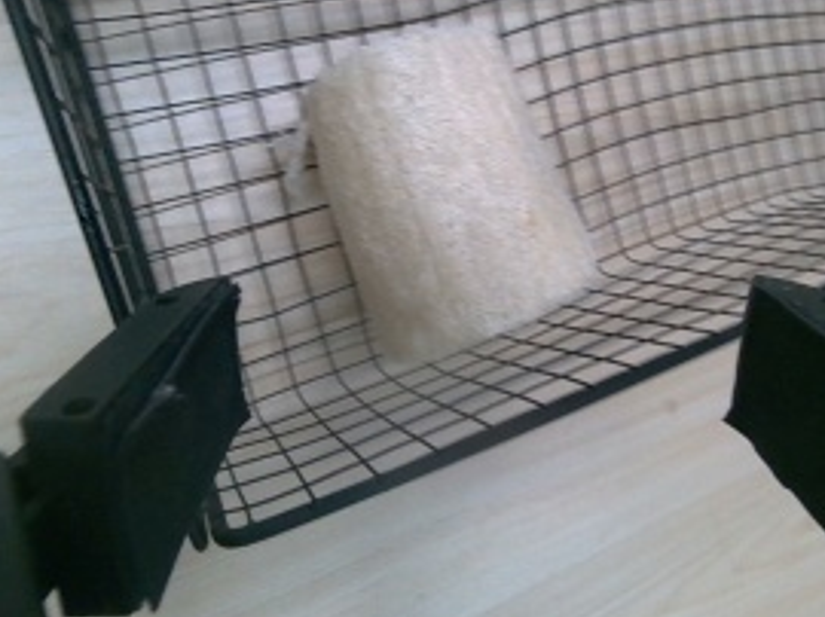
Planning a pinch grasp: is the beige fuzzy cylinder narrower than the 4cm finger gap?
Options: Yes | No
No
